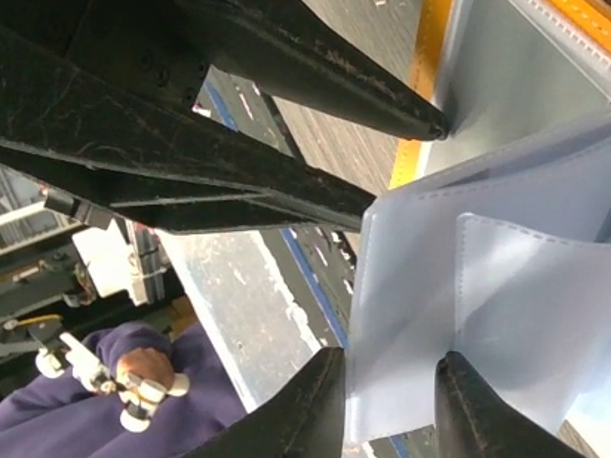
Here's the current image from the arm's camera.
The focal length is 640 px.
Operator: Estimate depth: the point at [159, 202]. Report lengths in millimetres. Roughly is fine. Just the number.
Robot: 176
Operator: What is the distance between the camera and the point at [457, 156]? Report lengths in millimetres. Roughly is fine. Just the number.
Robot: 175
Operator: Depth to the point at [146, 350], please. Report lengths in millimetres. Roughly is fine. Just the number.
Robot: 1070
